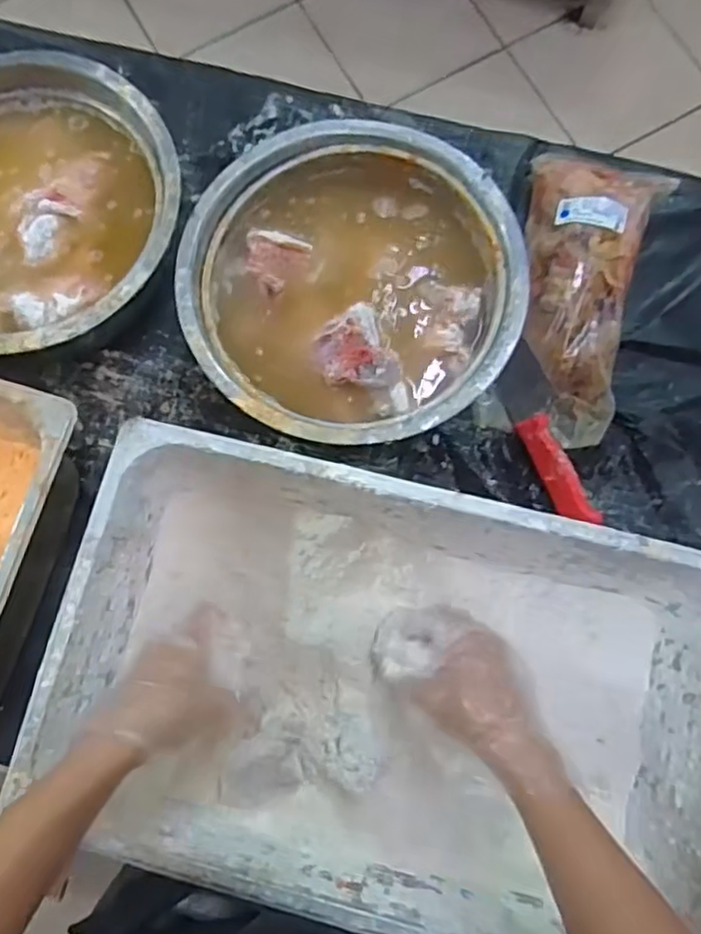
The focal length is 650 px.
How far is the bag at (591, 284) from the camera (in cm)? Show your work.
Edge pixels: (639, 171), (562, 447)
Actual size: about 29.6 cm
Apparent size = sqrt((639 - 562)^2 + (447 - 171)^2) = 287 px
Depth = focal length * actual size / apparent size = 650 * 29.6 / 287 = 67.0 cm
